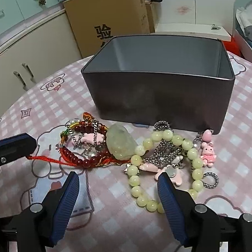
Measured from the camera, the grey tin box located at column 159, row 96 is 0.15 m away.
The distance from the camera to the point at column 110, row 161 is 0.16 m.
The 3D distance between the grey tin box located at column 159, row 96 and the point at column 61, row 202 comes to 0.12 m.
